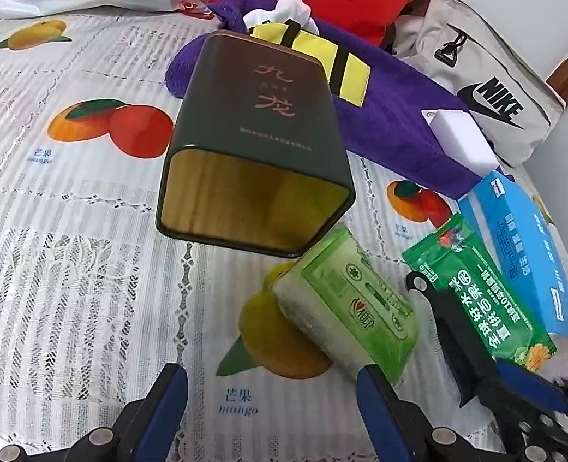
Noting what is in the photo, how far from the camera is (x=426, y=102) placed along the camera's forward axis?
40.4cm

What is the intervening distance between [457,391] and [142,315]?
0.191 m

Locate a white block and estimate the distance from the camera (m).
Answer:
(464, 135), 0.322 m

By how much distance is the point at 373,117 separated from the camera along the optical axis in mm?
241

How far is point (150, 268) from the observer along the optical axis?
147 mm

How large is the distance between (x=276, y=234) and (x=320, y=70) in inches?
4.36

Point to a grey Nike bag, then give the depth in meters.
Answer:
(485,74), 0.391 meters

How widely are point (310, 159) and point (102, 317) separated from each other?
0.360 feet

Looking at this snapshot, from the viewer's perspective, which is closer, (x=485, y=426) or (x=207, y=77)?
(x=207, y=77)

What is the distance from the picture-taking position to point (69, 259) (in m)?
0.132

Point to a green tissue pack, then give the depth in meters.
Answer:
[345, 296], 0.145 meters

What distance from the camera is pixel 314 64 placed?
7.67 inches

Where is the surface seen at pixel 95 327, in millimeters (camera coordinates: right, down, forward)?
(-80, 38, 121)

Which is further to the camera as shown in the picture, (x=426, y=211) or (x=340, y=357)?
(x=426, y=211)

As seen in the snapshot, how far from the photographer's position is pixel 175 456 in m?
0.104

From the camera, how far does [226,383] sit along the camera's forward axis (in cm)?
13.0

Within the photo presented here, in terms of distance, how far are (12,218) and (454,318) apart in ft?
0.862

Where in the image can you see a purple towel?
(387,118)

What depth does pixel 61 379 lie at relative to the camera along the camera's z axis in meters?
0.102

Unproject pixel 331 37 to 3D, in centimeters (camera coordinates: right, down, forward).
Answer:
(5.9, -24.2, 36.4)

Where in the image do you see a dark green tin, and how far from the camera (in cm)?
(258, 150), 12.6 cm

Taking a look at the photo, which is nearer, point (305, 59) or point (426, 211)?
point (305, 59)

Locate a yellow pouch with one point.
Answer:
[327, 60]
